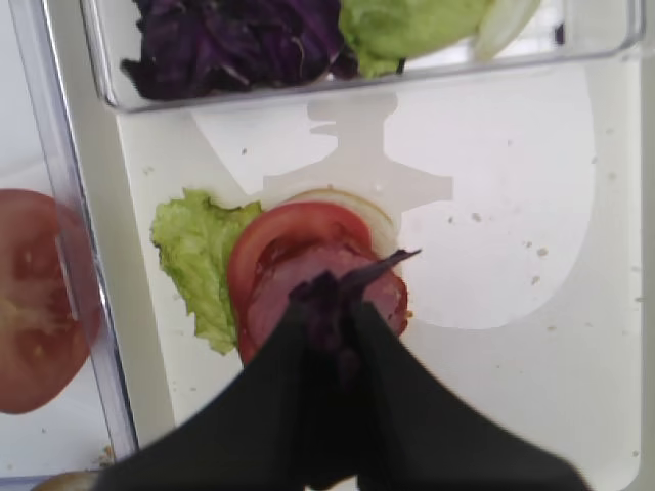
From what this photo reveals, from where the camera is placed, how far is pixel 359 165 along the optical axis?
22.7 centimetres

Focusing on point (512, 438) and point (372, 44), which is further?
point (372, 44)

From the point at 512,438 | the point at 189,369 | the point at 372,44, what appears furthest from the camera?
the point at 189,369

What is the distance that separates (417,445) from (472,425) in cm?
1.0

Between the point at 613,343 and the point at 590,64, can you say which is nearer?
the point at 590,64

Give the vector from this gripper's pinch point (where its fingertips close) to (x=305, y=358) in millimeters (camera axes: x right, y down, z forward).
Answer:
(-5, -3, -30)

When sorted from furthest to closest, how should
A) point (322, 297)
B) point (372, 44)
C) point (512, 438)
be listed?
point (372, 44) > point (322, 297) > point (512, 438)

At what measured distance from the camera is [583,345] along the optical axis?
0.778 feet

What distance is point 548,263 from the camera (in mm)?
230

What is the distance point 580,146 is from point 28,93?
0.817 ft

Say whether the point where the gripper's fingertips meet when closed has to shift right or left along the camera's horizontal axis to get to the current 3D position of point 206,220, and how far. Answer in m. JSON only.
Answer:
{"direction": "left", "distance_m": 0.055}

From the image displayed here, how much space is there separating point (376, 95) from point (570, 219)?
0.103 meters

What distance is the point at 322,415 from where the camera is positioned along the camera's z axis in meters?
0.105

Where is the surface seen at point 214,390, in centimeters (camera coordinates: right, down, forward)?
(-5.8, 8.6, 25.6)

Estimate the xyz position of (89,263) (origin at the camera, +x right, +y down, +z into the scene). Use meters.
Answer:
(-0.105, 0.018, 0.221)

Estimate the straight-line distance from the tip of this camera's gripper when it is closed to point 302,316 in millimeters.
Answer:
18

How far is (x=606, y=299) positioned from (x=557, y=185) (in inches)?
2.30

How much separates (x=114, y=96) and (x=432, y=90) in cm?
14.1

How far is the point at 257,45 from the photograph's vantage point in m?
0.201

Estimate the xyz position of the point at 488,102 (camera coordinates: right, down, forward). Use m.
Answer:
(0.069, -0.052, 0.218)

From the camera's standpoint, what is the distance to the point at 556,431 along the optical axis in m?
0.247

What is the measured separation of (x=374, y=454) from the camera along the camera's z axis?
7.2 centimetres

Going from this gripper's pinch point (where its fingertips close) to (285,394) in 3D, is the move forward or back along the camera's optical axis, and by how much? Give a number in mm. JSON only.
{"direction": "back", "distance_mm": 44}

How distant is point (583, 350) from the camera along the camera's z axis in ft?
0.779

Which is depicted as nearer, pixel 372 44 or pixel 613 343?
pixel 372 44

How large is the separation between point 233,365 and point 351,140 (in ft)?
0.414

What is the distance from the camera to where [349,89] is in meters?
0.218
